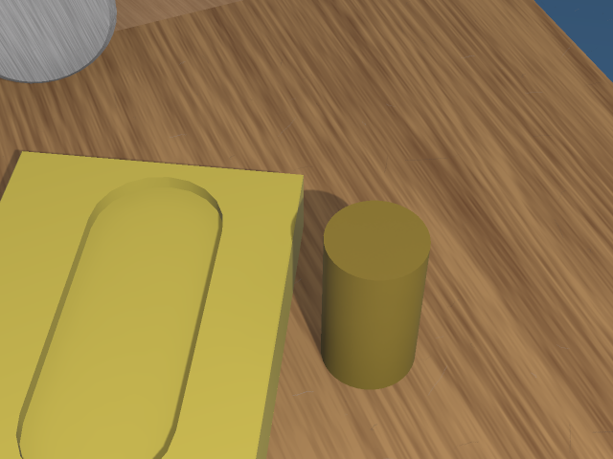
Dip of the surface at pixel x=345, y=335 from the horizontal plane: 90°
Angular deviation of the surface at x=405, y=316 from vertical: 0°
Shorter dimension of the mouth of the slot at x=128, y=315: 5.3 cm
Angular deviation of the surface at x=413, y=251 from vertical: 90°
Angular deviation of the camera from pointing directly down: 42°
